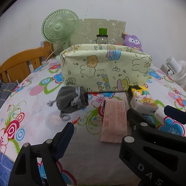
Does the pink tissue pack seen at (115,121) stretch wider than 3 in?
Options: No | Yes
No

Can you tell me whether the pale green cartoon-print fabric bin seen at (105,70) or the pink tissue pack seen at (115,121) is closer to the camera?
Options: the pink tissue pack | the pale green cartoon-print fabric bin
the pink tissue pack

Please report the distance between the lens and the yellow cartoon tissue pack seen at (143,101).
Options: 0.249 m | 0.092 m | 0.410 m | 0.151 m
0.151 m

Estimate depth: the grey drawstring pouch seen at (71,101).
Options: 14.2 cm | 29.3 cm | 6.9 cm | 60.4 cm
14.2 cm

